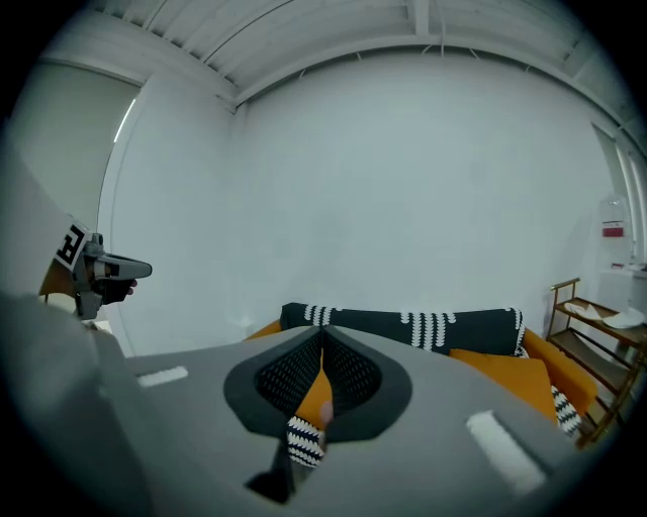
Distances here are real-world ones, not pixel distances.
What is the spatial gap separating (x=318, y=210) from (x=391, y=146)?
0.61m

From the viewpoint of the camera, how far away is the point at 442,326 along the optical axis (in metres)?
0.64

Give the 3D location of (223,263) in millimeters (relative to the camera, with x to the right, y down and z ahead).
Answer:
(-909, 86, 1242)

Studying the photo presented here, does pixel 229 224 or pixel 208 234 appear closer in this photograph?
pixel 208 234

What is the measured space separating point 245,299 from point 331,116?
1.66m

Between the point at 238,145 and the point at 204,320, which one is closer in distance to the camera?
the point at 204,320

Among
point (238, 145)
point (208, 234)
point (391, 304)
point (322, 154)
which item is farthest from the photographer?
point (238, 145)

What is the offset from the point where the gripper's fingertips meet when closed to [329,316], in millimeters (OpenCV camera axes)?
(39, 334, 789)

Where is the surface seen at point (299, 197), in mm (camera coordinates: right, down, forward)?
(-168, -393, 1019)

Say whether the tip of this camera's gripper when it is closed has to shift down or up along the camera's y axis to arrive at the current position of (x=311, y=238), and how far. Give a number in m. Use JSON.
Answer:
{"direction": "up", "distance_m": 0.151}

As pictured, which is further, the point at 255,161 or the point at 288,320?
the point at 255,161

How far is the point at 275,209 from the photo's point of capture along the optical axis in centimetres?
110.1

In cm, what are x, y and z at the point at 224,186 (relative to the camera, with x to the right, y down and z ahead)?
(-95.2, -65.0, 124.9)

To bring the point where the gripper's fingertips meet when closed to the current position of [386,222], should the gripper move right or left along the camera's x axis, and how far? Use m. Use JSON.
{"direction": "right", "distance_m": 0.361}

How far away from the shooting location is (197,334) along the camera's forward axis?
948mm

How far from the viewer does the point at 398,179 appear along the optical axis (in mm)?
777

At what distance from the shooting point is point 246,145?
123.7cm

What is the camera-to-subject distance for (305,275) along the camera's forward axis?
1.01 meters

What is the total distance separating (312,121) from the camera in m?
0.96

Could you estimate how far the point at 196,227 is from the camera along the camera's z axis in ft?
3.37

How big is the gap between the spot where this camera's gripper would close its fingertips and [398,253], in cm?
81.0

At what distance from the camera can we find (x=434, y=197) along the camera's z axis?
0.71m

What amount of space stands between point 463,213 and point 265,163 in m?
1.46

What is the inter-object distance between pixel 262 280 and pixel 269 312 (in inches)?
10.60

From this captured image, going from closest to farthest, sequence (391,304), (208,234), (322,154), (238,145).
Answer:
(391,304), (322,154), (208,234), (238,145)

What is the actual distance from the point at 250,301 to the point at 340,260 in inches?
35.08

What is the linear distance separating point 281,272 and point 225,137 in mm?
1520
